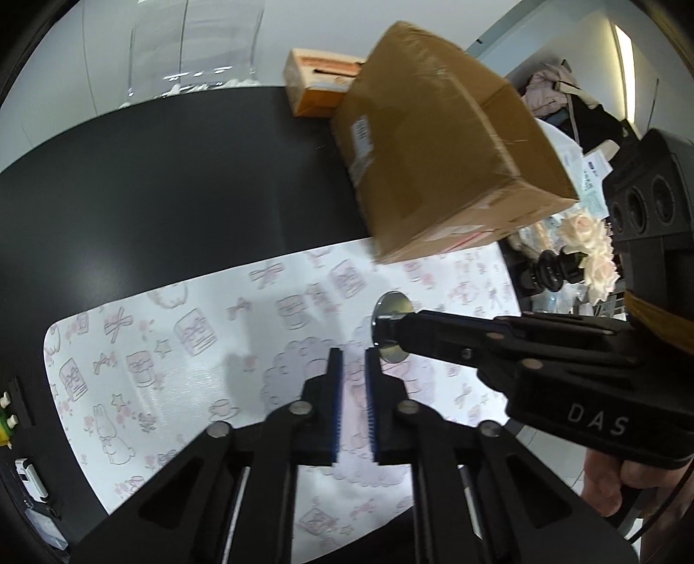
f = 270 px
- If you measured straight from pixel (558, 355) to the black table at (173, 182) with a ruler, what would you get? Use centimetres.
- 37.0cm
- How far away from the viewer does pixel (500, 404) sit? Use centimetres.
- 37.1cm
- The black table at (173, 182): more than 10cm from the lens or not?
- Yep
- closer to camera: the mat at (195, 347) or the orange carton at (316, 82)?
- The mat
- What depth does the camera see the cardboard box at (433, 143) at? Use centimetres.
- 21.0cm
